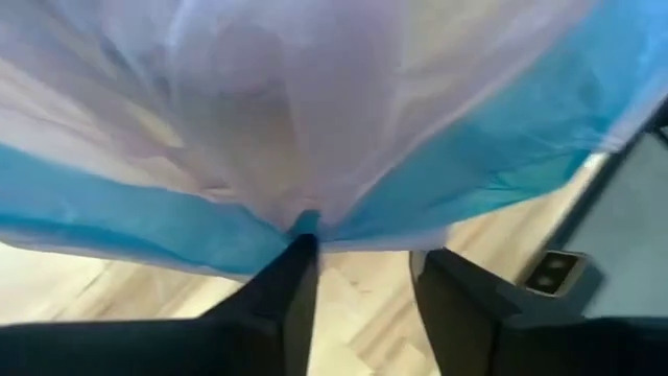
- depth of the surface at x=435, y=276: 3 inches
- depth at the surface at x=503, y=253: 12 inches
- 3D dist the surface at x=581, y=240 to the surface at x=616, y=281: 2 inches
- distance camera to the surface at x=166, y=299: 10 inches
